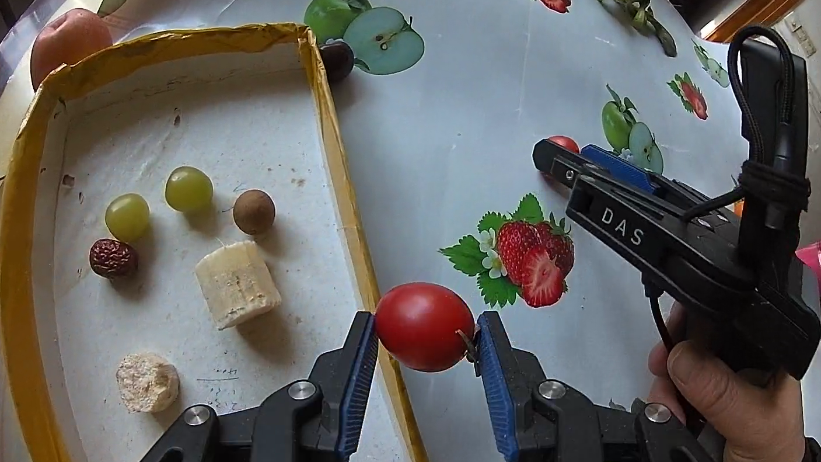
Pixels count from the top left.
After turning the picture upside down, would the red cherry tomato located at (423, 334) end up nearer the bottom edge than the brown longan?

No.

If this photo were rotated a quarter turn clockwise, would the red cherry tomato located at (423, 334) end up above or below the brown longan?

Below.

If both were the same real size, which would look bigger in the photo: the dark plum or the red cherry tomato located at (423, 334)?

The red cherry tomato.

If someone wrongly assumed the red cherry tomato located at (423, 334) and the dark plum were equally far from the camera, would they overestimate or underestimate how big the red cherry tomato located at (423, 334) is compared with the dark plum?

Overestimate.

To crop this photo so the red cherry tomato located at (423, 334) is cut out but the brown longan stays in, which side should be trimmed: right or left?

Right.

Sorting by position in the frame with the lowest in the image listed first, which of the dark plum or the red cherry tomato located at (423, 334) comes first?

The red cherry tomato.

